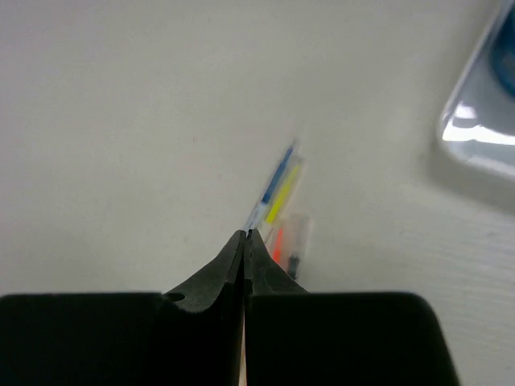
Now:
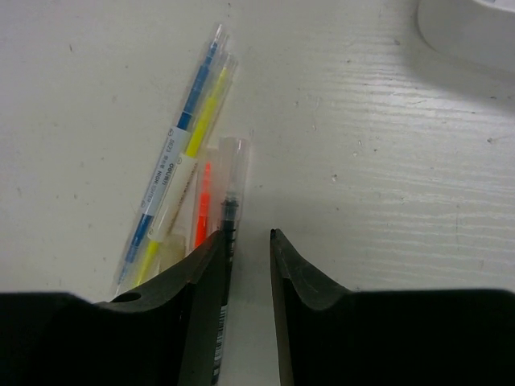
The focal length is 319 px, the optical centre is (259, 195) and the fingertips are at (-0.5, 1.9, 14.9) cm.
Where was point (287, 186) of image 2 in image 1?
[336, 251]
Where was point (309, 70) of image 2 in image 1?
[356, 171]
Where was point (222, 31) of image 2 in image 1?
[296, 141]
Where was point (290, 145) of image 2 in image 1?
[339, 222]
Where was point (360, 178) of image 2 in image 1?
[390, 251]
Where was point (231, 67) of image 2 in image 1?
[301, 164]
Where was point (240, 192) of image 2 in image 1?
[302, 253]
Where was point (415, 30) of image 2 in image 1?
[434, 150]
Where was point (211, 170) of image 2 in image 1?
[282, 234]
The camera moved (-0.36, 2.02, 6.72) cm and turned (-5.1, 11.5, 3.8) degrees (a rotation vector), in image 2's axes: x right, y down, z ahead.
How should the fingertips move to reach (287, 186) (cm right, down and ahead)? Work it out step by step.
Same point in image 1: (336, 251)
Lens distortion: small
Without the rotation = (336, 251) rotated by (5.1, -11.5, -3.8) degrees = (273, 218)
Shift in y = 218 - 186 = 32 px
Pixels from centre = 218 - 195 = 23 px
Depth = (focal length * move down - pixels from centre * move ahead) / shift = (319 * 2.02 - 23 * 6.72) / 32 = (644.38 - 154.56) / 32 = 489.82 / 32 = 15.3 cm
Right of the camera = (x - centre x) * depth / focal length = (287 - 259) * 15.3 / 319 = 1.3 cm
Down from the camera = (y - centre y) * depth / focal length = (186 - 195) * 15.3 / 319 = -0.4 cm
Offset = (right, down, depth) - fingertips = (1.3, -0.4, 15.3) - (-0.5, 1.9, 14.9) = (1.8, -2.3, 0.4) cm
Would the fingertips close on that exact spot? no
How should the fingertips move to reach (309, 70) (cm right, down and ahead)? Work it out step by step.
Same point in image 1: (356, 171)
Lens distortion: small
Without the rotation = (356, 171) rotated by (5.1, -11.5, -3.8) degrees = (287, 139)
Shift in y = 139 - 70 = 69 px
Pixels from centre = 139 - 195 = -56 px
Depth = (focal length * move down - pixels from centre * move ahead) / shift = (319 * 2.02 - (-56) * 6.72) / 69 = (644.38 - (-376.32)) / 69 = 1020.7 / 69 = 14.8 cm
Right of the camera = (x - centre x) * depth / focal length = (309 - 259) * 14.8 / 319 = 2.3 cm
Down from the camera = (y - centre y) * depth / focal length = (70 - 195) * 14.8 / 319 = -5.8 cm
Offset = (right, down, depth) - fingertips = (2.3, -5.8, 14.8) - (-0.5, 1.9, 14.9) = (2.8, -7.7, -0.1) cm
Would the fingertips close on that exact spot? no
